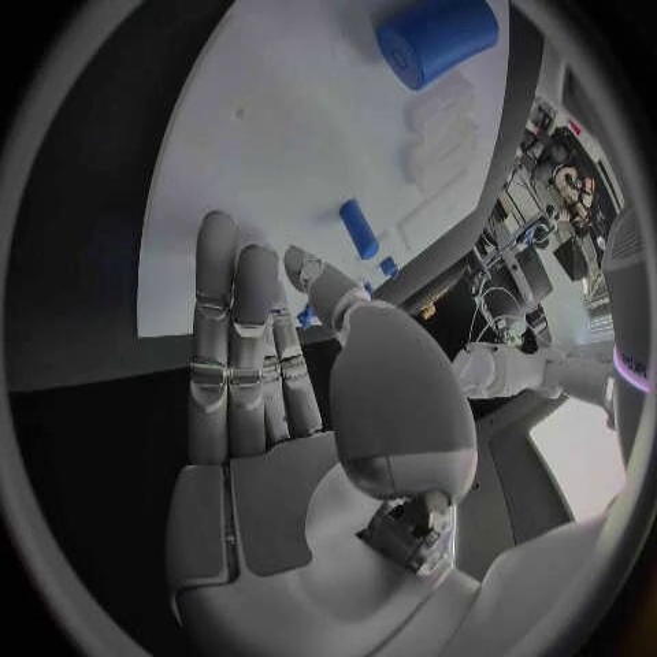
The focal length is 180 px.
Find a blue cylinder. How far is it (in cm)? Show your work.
Position in the image: (362, 233)
Edge pixels: (346, 203), (372, 256)
Size in pixels = sqrt((372 - 346)^2 + (256 - 203)^2) = 59 px
Real size: about 3.9 cm
Distance from the camera = focal length * real size / size in pixels = 180 * 3.9 / 59 = 11.9 cm
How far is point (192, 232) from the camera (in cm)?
8.9
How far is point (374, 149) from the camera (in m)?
0.104
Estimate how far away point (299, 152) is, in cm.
8.5
